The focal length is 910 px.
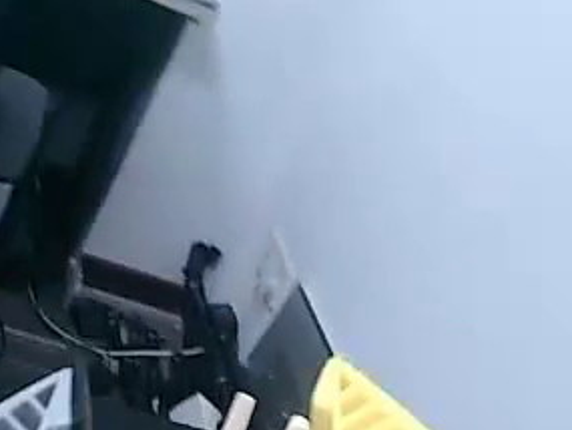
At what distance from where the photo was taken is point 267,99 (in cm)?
152.0

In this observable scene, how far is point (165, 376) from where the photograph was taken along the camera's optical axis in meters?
1.43

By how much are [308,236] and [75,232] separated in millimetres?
439

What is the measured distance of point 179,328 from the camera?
1.59 m

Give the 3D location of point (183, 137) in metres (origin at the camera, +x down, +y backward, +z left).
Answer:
(-0.133, -1.560, 0.174)

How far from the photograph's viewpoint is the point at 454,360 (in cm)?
104.3

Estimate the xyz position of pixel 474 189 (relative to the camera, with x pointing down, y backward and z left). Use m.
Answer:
(-0.028, -1.084, -0.210)

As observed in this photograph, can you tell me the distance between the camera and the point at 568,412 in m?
0.90

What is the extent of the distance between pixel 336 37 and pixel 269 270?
0.37 metres

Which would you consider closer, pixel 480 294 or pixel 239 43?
pixel 480 294

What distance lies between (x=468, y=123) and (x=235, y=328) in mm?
560

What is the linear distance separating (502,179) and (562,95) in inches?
4.21

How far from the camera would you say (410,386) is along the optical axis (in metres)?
1.09

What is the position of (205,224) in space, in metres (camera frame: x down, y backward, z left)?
(0.016, -1.613, 0.140)

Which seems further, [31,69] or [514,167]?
[31,69]

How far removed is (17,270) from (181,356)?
1.051ft

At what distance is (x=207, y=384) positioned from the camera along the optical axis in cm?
140.6

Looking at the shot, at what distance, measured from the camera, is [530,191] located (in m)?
1.01

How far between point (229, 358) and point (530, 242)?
59.3 centimetres

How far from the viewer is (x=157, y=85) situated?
1489 millimetres

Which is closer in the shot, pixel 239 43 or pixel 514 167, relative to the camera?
pixel 514 167
